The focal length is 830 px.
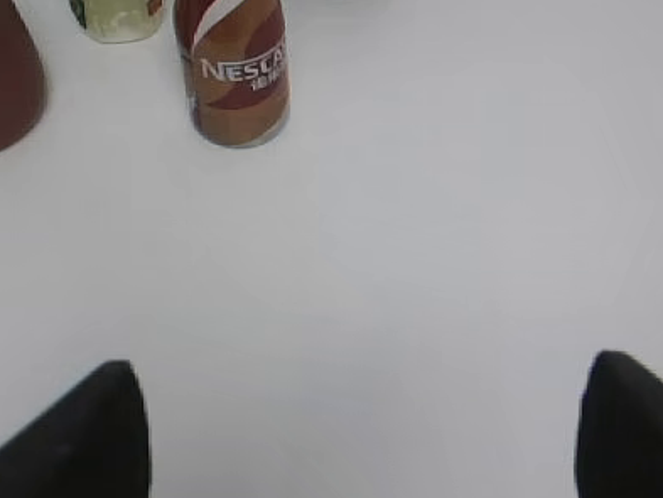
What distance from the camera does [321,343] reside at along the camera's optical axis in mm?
386

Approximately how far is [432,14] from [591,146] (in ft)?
0.468

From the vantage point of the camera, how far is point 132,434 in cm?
11.3

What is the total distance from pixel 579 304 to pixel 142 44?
0.303 m

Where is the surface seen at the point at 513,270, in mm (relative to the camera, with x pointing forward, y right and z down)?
(410, 91, 11)

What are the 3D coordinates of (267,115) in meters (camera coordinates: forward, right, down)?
(0.448, -0.034, -0.072)

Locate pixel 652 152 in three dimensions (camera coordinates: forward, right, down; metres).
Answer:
(0.459, 0.181, -0.054)

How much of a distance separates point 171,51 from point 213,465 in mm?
267

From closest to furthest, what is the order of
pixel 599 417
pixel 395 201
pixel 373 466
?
pixel 599 417, pixel 373 466, pixel 395 201

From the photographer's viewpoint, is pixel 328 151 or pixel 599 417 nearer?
pixel 599 417

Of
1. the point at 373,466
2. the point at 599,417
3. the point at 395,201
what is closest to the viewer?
the point at 599,417

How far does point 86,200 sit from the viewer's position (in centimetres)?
43.9

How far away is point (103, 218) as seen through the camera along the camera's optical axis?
43.1 centimetres

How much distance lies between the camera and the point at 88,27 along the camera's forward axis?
1.664 feet

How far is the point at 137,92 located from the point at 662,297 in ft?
1.020

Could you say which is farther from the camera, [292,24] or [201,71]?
[292,24]

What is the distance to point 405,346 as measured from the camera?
38.5cm

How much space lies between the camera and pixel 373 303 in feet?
1.309

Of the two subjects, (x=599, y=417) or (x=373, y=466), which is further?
(x=373, y=466)

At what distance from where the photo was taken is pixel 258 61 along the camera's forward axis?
42.0 centimetres

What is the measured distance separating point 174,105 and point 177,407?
0.628 ft

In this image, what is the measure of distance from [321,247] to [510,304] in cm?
9.9

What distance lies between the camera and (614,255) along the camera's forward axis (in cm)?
41.6
